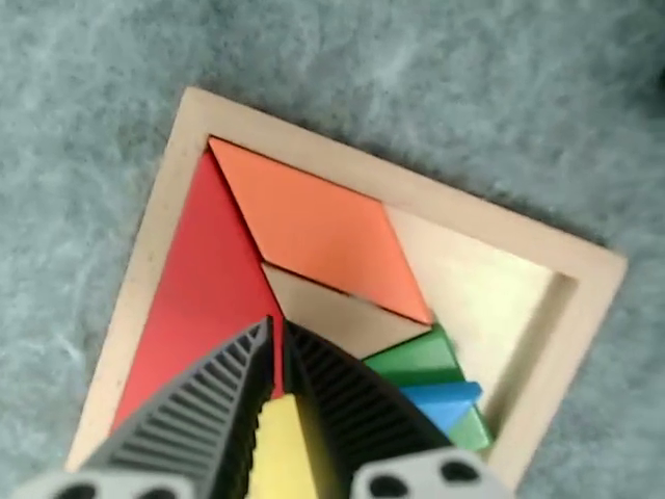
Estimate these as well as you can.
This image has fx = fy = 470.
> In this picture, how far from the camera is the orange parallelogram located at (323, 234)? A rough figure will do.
12 centimetres.
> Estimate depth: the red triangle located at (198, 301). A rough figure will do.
Around 13 centimetres.
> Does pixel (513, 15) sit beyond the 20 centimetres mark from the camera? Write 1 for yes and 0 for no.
0
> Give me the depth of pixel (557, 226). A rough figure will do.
Pixel (557, 226) sits about 12 centimetres away.
